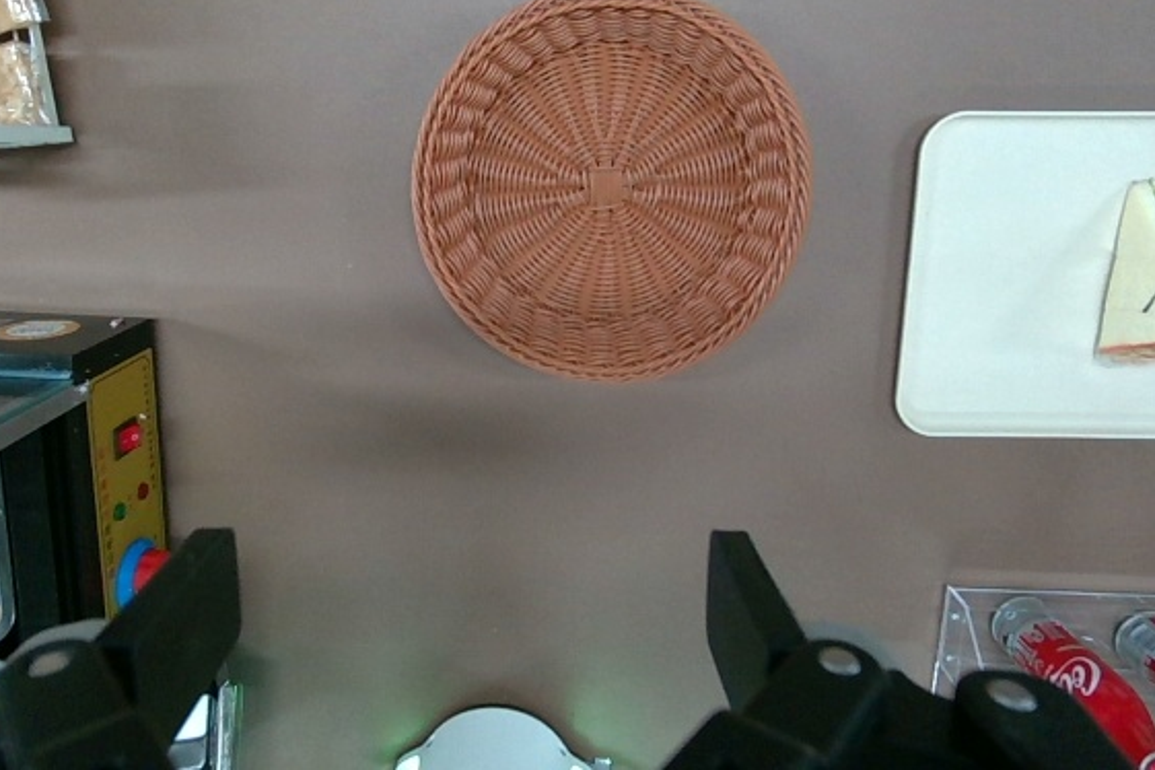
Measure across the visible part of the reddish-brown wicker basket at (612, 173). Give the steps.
Actual span ≈ 28.9 cm
Opposite edges: (414, 182), (810, 182)
Span in pixels = 810 - 414 = 396 px
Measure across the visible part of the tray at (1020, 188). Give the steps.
Actual span ≈ 26.7 cm
Opposite edges: (1043, 112), (1043, 435)
Span in pixels = 435 - 112 = 323 px
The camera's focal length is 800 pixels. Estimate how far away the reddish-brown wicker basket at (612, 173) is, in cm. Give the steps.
Depth = focal length * actual span / span in pixels = 800 * 28.9 / 396 = 58.4 cm
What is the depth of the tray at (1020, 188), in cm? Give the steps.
Depth = focal length * actual span / span in pixels = 800 * 26.7 / 323 = 66.1 cm
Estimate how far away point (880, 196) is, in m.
0.63
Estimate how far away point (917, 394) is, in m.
0.66
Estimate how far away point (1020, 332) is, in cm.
65.0
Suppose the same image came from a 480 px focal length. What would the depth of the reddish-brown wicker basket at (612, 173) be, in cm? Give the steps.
Depth = focal length * actual span / span in pixels = 480 * 28.9 / 396 = 35.0 cm
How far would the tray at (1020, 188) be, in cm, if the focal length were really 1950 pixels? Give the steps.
Depth = focal length * actual span / span in pixels = 1950 * 26.7 / 323 = 161.2 cm
